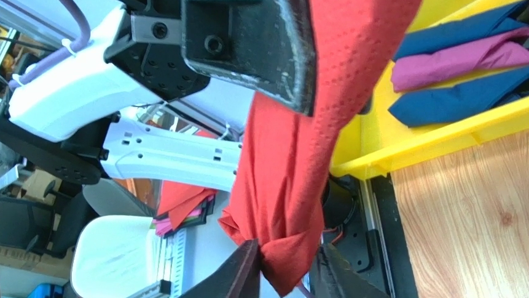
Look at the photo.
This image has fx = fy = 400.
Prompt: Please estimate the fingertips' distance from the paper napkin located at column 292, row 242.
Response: About 2.5 cm

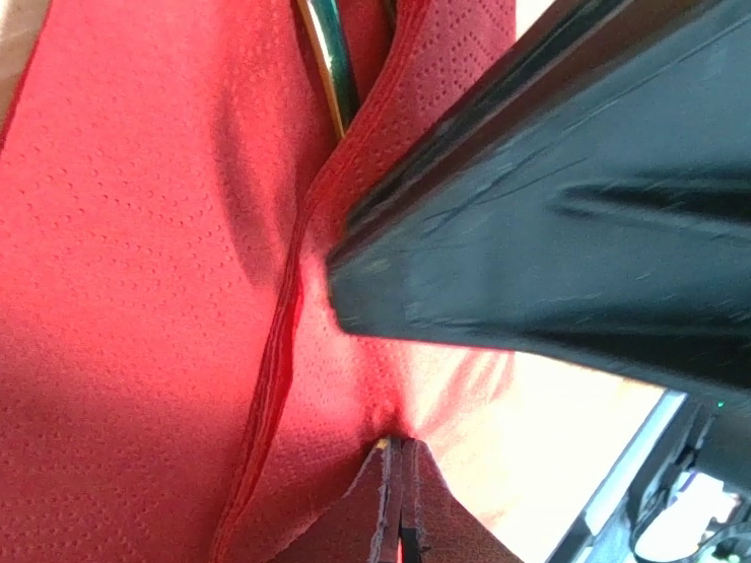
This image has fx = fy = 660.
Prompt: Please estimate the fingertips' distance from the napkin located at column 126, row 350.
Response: About 7.4 cm

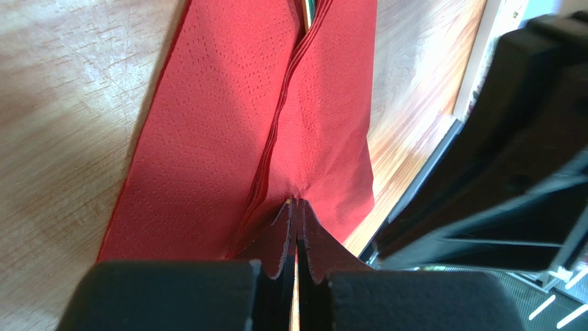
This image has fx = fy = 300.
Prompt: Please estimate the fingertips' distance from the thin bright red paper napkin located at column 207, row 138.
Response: About 6.7 cm

